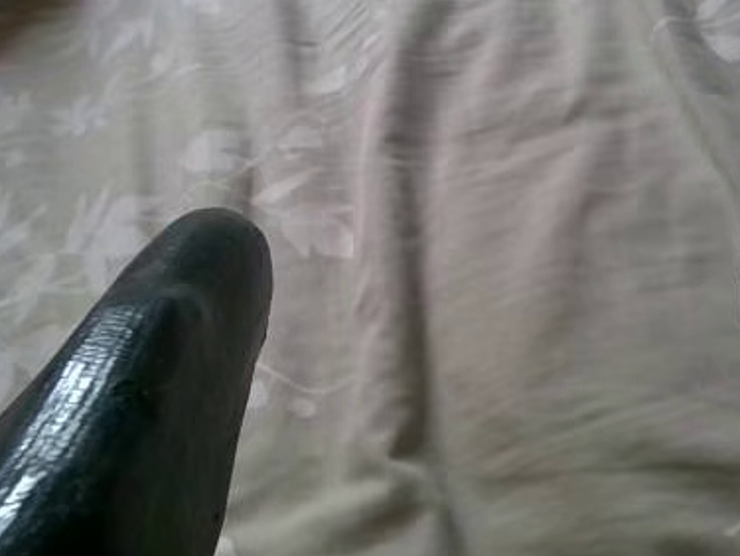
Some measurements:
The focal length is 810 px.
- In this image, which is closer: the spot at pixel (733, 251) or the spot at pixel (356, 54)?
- The spot at pixel (733, 251).
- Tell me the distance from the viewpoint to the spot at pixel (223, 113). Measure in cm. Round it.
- ~41 cm.
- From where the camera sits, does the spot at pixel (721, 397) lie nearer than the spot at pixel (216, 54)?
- Yep.
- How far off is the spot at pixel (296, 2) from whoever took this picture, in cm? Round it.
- ~44 cm.
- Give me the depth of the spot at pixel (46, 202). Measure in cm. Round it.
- ~41 cm.
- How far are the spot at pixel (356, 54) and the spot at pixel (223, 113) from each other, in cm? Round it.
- ~7 cm.
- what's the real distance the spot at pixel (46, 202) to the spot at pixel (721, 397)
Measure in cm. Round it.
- ~33 cm.
